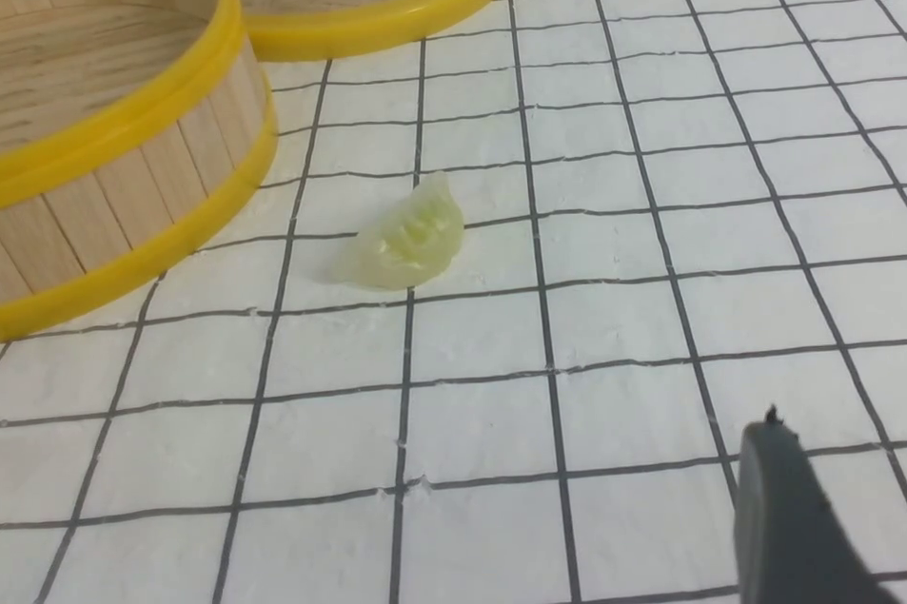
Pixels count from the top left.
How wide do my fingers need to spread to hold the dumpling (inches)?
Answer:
roughly 2 inches
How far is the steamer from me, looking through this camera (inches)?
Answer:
roughly 12 inches
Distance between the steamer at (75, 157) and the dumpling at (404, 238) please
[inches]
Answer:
roughly 4 inches
